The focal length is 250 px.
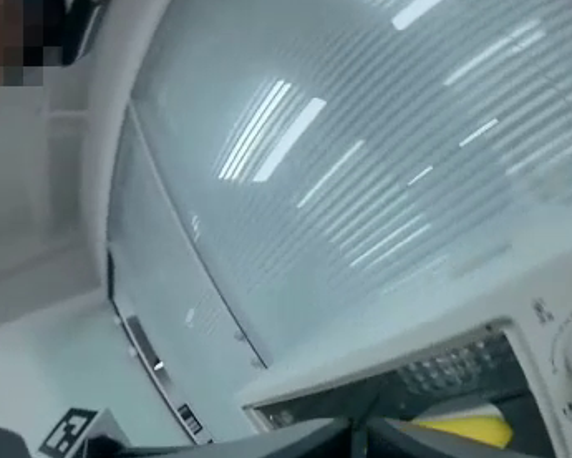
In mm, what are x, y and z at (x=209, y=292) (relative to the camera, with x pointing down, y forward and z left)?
(209, 861, 268)

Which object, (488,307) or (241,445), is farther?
(488,307)

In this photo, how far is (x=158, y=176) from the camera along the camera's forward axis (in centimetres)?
104.1

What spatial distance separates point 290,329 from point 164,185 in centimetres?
76.3

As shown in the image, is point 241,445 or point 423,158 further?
point 423,158

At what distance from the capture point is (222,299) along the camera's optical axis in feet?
2.689

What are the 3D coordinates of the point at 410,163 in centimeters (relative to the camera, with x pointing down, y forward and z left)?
(-11.4, 37.6, -19.2)

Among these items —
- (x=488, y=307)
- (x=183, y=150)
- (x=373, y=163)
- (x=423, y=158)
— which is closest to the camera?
(x=488, y=307)

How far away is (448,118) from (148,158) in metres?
1.147

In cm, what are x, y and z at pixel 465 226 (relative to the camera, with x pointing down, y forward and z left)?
(-1.6, 31.9, -26.5)

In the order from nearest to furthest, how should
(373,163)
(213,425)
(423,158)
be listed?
(423,158) < (373,163) < (213,425)

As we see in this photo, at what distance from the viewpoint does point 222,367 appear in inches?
35.44

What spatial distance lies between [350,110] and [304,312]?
17.37 inches

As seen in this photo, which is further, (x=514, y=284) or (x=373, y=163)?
(x=373, y=163)

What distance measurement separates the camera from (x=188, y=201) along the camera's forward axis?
0.895 metres

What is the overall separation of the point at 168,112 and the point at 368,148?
2.797ft

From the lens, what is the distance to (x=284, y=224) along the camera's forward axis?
1.922 ft

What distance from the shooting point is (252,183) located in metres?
0.647

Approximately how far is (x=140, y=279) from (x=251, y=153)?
1154mm

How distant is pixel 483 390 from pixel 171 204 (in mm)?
1095

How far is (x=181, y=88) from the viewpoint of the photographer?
883 millimetres

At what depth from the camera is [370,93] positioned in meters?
0.415

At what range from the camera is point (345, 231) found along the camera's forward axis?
47.4cm
